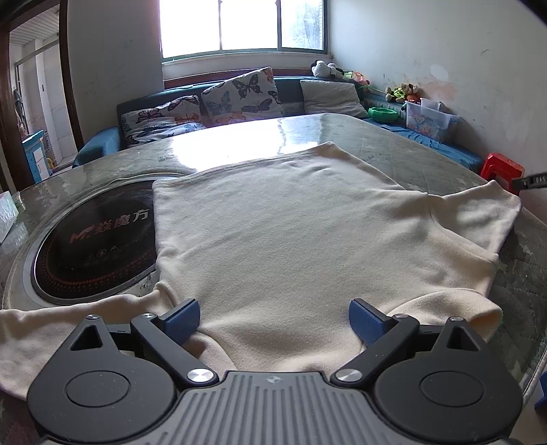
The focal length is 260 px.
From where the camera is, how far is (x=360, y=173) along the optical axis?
12.49 inches

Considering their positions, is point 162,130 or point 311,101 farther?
point 311,101

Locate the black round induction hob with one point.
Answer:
(96, 246)

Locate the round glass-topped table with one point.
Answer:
(393,151)

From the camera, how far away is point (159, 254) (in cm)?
19.2

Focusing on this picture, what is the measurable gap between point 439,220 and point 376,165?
0.164 m

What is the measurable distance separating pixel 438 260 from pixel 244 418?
0.202m

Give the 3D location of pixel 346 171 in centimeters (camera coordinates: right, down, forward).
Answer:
(9.5, -9.4, 32.1)

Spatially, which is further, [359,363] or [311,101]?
[311,101]

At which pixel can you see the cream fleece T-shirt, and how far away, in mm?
(291, 240), 214 mm

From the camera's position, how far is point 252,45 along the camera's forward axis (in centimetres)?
224.8

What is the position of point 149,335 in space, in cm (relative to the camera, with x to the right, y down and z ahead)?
(-4.6, 3.4, 8.0)

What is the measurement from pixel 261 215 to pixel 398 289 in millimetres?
142

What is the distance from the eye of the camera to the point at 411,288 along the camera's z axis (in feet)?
0.538

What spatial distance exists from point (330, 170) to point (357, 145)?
16.2 cm

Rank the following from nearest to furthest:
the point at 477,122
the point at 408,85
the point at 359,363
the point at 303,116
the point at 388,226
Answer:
the point at 359,363
the point at 388,226
the point at 303,116
the point at 477,122
the point at 408,85

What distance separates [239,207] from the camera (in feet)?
0.850

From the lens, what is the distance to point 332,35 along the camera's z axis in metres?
2.326

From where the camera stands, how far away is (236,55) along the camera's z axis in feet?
7.088

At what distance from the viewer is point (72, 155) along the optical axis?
2.903m
